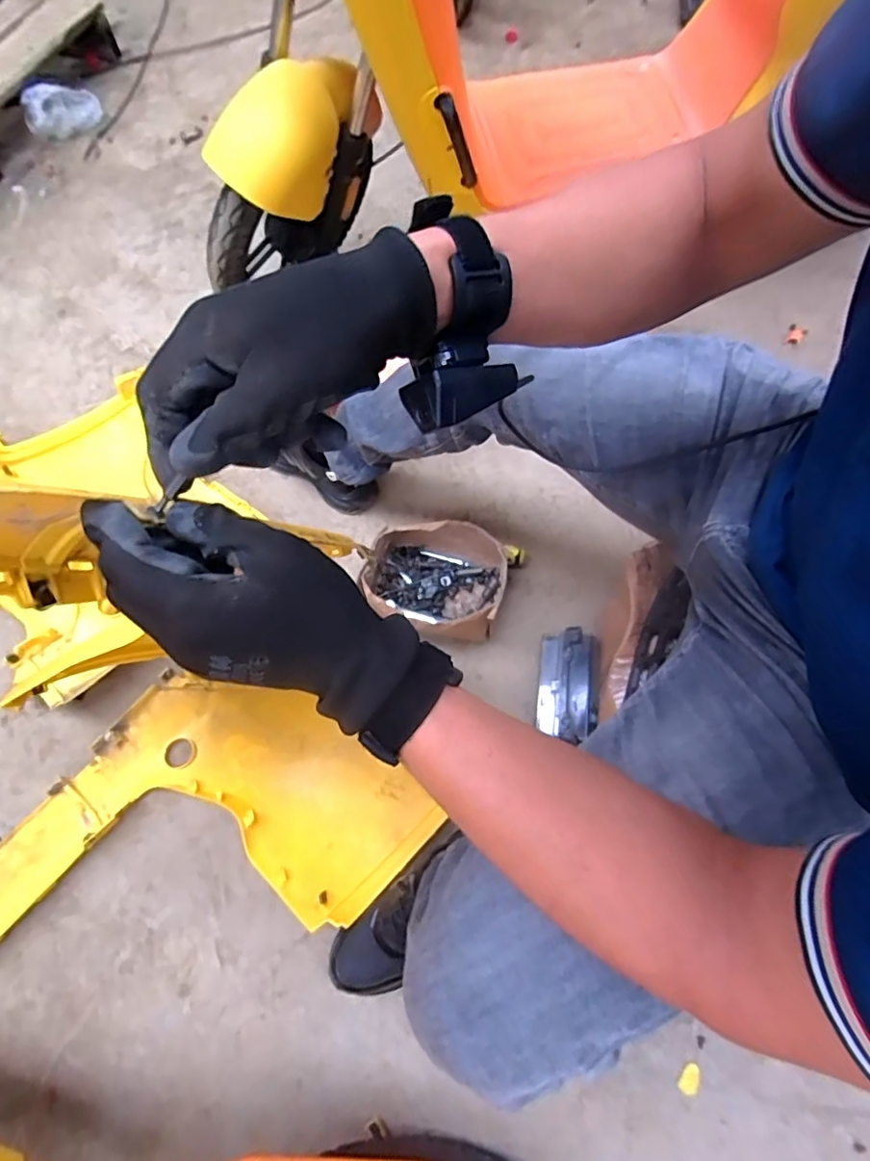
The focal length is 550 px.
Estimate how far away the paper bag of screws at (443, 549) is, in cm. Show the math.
Endpoints: (357, 580), (507, 580)
Real size: about 23.2 cm
Size in pixels = 507 - 357 = 150 px
Depth = focal length * real size / size in pixels = 550 * 23.2 / 150 = 85.1 cm
